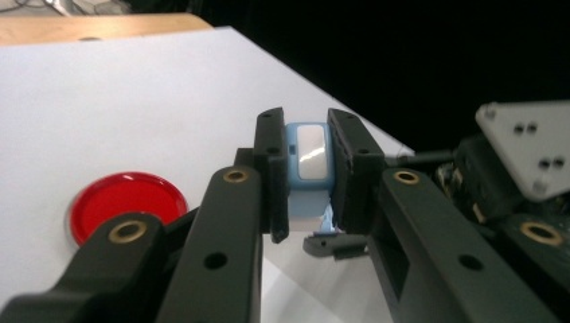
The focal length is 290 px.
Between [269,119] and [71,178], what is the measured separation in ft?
0.656

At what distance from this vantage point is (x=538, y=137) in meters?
0.146

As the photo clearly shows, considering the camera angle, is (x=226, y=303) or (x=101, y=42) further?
(x=101, y=42)

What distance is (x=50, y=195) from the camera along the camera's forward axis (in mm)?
208

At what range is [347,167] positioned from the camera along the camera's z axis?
8.4cm

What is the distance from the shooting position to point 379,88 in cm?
82.4

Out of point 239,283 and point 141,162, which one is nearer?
point 239,283

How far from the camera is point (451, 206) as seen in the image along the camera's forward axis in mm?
66

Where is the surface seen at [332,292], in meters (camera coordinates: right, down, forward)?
(0.039, 0.108, 0.241)

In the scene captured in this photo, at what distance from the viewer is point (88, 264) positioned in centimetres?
5.1

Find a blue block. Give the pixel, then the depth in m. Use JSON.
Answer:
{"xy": [307, 167], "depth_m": 0.096}

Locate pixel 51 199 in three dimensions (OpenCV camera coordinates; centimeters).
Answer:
(-16.6, 2.7, 20.6)

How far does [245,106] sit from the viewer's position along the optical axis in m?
0.388

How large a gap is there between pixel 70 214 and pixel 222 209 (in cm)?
17.8

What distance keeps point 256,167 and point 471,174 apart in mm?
143

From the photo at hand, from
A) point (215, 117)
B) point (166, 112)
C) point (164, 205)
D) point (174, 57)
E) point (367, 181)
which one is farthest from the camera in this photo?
point (174, 57)

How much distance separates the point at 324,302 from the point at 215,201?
19.9 centimetres

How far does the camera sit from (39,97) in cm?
26.5
